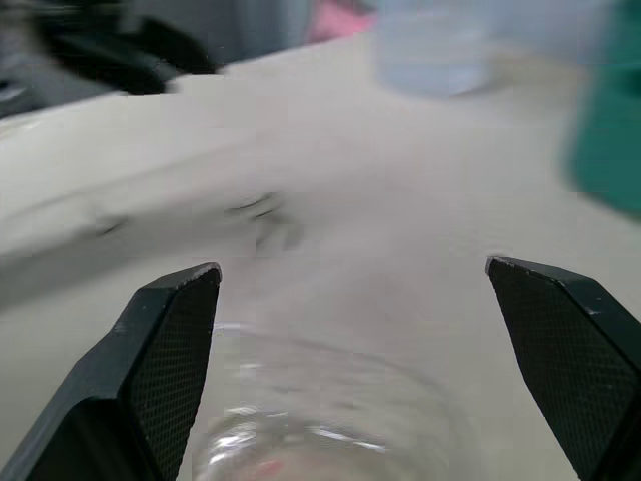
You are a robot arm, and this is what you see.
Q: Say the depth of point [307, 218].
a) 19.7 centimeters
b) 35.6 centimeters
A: b)
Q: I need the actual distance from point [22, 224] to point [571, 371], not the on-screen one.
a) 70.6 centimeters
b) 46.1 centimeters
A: b)
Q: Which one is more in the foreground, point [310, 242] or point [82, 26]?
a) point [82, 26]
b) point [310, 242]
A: a)
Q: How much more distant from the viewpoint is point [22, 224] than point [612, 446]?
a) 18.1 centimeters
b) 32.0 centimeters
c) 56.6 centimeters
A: b)
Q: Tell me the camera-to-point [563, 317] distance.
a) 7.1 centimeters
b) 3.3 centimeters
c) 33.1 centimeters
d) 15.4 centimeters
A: a)
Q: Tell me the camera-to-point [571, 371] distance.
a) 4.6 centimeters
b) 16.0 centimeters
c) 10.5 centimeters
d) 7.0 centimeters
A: d)
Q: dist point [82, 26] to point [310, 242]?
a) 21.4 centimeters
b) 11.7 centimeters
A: a)
